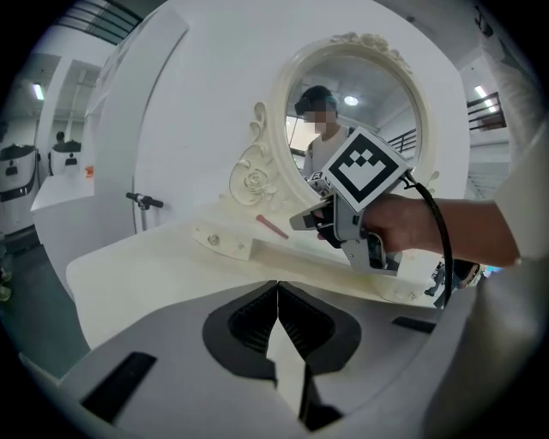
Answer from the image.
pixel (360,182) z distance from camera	11.2 centimeters.
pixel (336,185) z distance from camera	13.1 centimeters.
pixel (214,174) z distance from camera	41.0 centimeters.
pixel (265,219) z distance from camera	38.0 centimeters.
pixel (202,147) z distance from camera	39.8 centimeters.
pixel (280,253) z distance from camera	38.2 centimeters.
